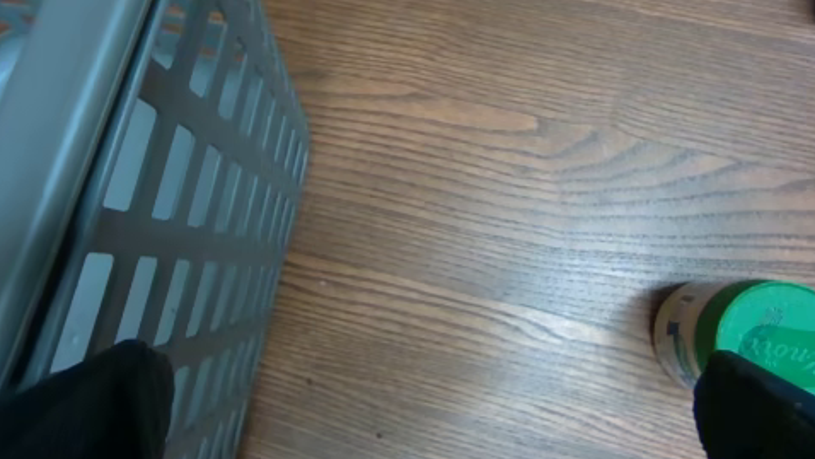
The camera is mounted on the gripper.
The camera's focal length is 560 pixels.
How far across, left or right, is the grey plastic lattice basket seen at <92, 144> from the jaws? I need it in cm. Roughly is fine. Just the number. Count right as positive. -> -5
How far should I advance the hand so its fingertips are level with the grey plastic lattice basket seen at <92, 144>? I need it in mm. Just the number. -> 7
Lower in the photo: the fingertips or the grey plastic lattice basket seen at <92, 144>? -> the fingertips
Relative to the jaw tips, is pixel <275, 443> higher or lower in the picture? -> lower
